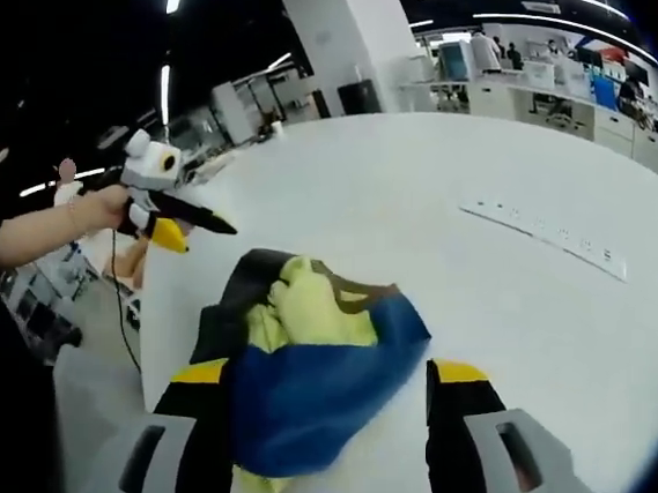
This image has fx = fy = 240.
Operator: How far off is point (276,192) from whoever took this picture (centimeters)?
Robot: 63.8 cm or so.
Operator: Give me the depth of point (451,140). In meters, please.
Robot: That's 0.562 m.
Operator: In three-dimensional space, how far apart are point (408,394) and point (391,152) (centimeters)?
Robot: Around 57.2 cm, point to point.
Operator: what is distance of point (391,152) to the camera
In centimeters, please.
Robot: It's 59.9 cm away.
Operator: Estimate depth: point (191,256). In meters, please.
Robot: Estimated at 0.540 m.
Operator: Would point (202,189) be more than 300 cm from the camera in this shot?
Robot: No
